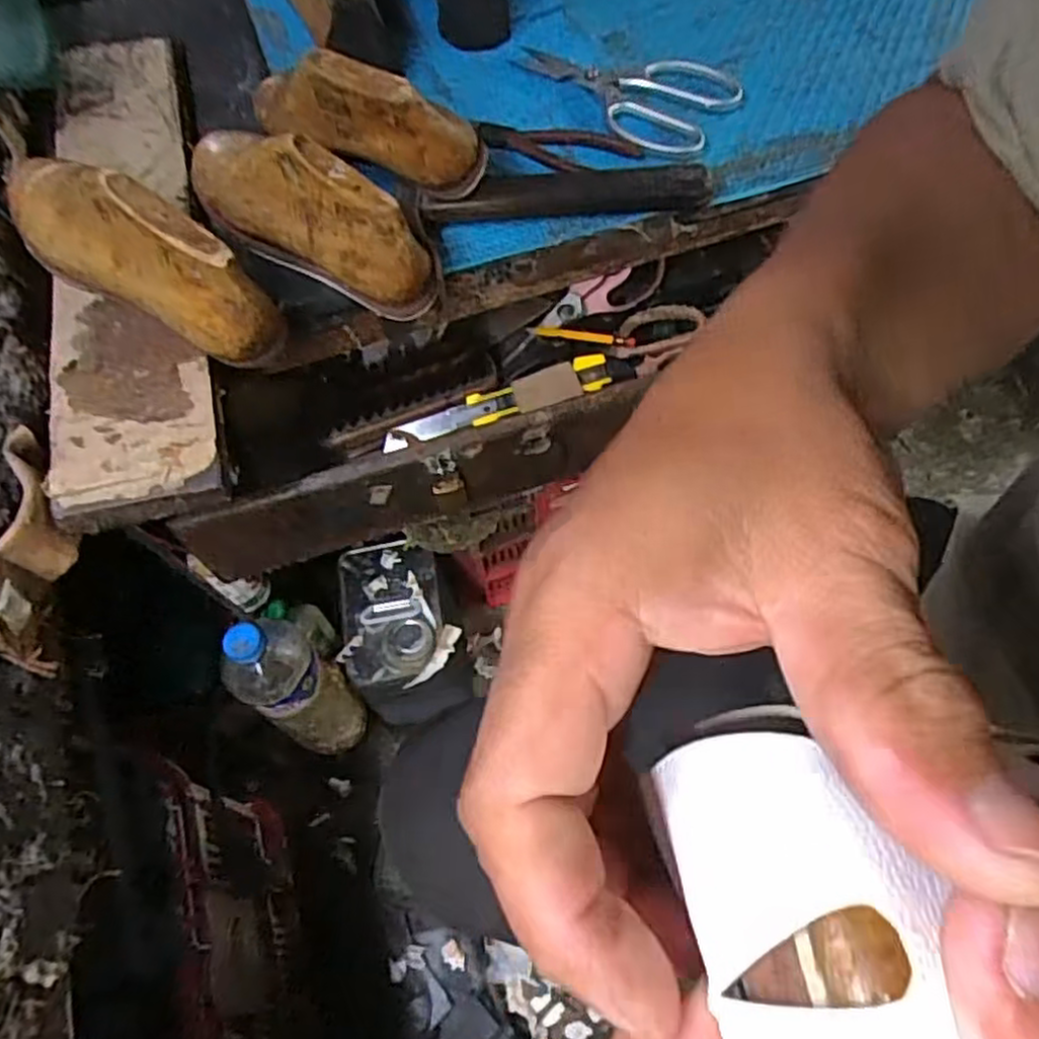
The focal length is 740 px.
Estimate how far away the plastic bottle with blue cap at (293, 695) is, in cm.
70.5
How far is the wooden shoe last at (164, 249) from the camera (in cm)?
47.7
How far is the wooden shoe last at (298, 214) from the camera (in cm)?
52.6
